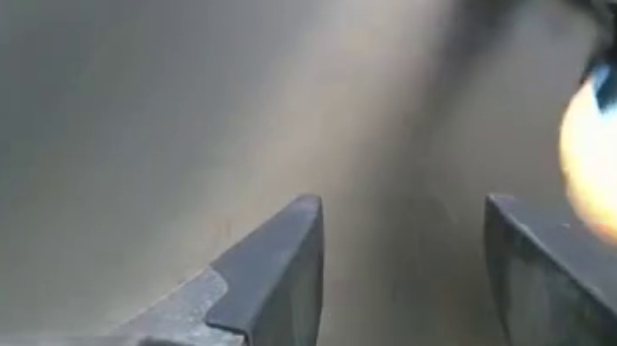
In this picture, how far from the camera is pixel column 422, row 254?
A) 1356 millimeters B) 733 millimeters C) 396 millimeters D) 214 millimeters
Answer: C) 396 millimeters
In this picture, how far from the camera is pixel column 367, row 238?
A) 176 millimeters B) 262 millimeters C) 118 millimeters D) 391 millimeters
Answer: D) 391 millimeters
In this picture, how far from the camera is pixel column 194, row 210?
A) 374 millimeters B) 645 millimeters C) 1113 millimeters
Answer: A) 374 millimeters
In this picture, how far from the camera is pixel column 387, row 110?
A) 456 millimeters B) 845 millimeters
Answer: A) 456 millimeters
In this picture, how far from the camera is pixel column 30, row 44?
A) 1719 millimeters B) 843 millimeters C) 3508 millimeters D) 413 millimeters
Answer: D) 413 millimeters
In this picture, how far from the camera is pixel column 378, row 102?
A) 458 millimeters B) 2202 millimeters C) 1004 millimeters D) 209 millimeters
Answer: A) 458 millimeters
